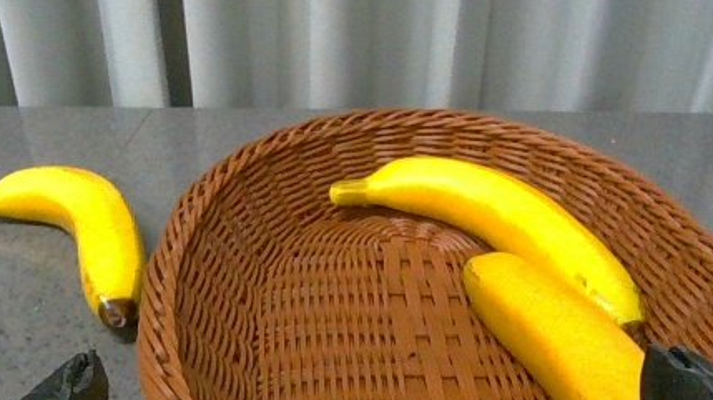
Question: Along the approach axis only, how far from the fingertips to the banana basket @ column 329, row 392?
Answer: About 0.141 m, forward only.

